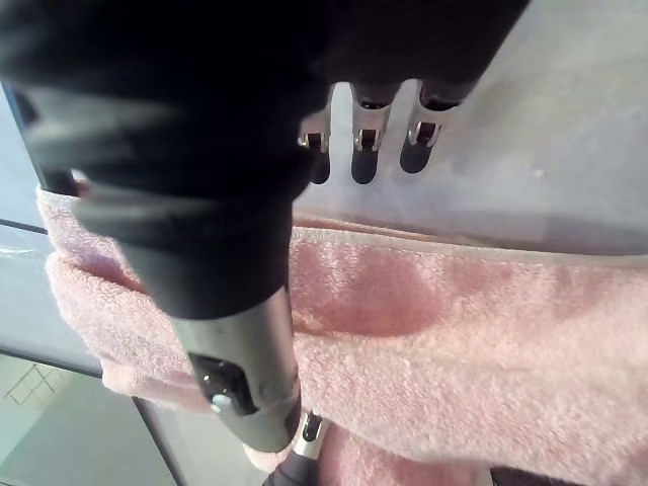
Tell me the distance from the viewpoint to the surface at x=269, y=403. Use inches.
Around 2.8 in.

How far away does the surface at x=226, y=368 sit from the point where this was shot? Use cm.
Roughly 6.2 cm.

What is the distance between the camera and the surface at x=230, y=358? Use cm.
Depth: 6.1 cm.

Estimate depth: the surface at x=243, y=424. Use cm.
Approximately 7.1 cm.

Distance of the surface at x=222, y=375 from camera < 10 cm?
yes

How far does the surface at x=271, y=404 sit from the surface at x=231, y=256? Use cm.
Estimated: 3.9 cm.

